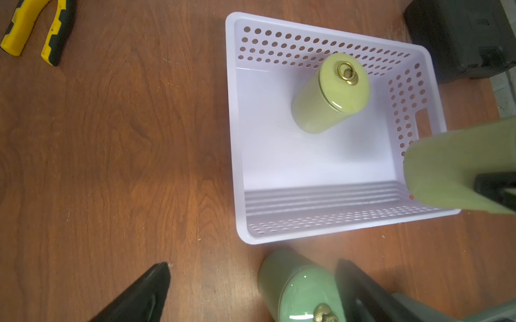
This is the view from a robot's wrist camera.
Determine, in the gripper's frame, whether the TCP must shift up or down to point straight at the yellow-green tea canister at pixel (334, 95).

You'd move up.

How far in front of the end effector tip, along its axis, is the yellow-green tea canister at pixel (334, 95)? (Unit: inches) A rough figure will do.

Roughly 7 inches.

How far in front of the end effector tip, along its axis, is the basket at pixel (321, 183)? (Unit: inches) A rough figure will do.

Roughly 8 inches.

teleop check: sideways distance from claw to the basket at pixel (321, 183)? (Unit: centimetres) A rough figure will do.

It comes to 11 centimetres right.

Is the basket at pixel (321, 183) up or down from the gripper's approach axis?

Move down.

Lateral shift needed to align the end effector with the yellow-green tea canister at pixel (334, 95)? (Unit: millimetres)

It comes to 103 millimetres right.

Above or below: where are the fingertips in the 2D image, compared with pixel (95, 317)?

The fingertips appear above pixel (95, 317) in the 2D image.

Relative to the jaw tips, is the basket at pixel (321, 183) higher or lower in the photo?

In the photo, the basket at pixel (321, 183) appears higher than the jaw tips.

